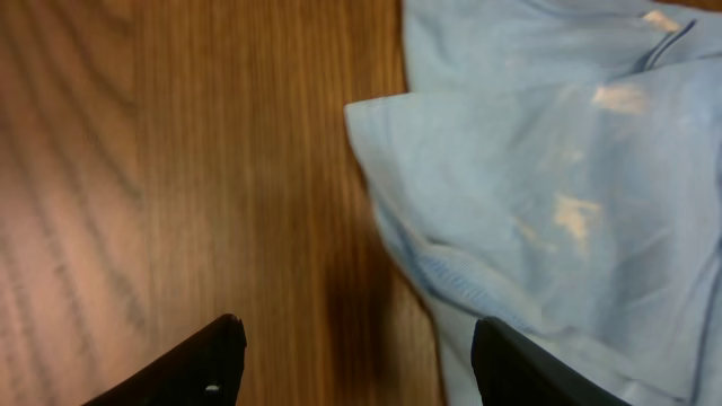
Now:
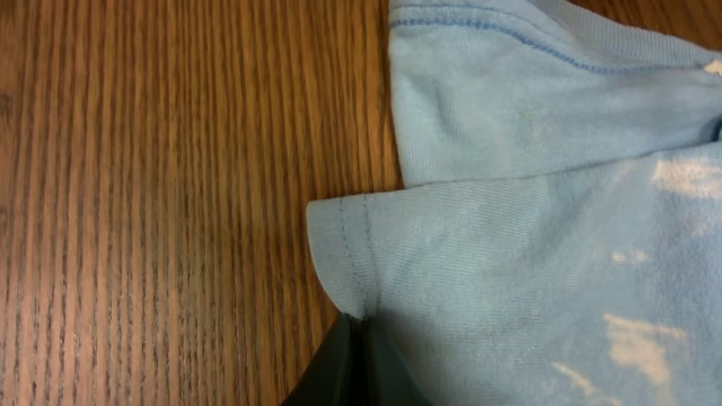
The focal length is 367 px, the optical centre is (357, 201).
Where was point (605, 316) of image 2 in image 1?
[550, 193]
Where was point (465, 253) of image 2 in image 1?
[451, 145]
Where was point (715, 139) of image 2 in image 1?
[642, 70]
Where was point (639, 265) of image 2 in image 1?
[577, 160]
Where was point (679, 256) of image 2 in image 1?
[603, 155]
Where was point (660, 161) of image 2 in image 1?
[600, 86]
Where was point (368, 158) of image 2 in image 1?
[384, 77]
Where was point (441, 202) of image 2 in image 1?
[436, 109]
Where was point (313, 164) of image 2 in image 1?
[344, 79]
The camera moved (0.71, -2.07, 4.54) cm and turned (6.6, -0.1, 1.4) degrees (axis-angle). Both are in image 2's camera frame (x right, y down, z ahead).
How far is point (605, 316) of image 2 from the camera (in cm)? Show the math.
In image 1: (550, 193)
Lens distortion: small
Corrected for the turn = (550, 193) rotated by (-6.6, 0.1, -1.4) degrees = (552, 231)
Shift in y = 231 − 316 = -85 px
Pixels from centre = 231 − 201 = 30 px
Depth = (focal length × move down − pixels from centre × move ahead) / shift = (367 × (-2.07) − 30 × 4.54) / (-85) = (-759.69 − 136.2) / (-85) = -895.89 / (-85) = 10.5 cm
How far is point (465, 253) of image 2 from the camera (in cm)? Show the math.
In image 1: (451, 145)
Lens distortion: small
Corrected for the turn = (451, 145) rotated by (-6.6, 0.1, -1.4) degrees = (450, 185)
Shift in y = 185 − 253 = -68 px
Pixels from centre = 185 − 201 = -16 px
Depth = (focal length × move down − pixels from centre × move ahead) / shift = (367 × (-2.07) − (-16) × 4.54) / (-68) = (-759.69 − (-72.64)) / (-68) = -687.05 / (-68) = 10.1 cm
